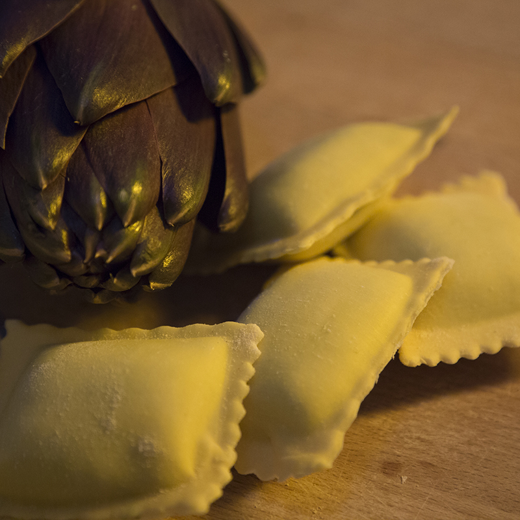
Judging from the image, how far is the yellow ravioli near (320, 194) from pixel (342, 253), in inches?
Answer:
0.5 inches.
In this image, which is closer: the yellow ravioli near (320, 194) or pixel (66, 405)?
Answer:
Pixel (66, 405).
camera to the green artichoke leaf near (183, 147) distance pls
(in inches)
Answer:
6.3 inches.
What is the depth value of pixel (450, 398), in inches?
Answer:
6.4 inches.
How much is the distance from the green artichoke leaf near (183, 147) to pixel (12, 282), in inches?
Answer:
1.8 inches.
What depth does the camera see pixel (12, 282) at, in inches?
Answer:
7.0 inches.
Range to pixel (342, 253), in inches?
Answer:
7.0 inches.
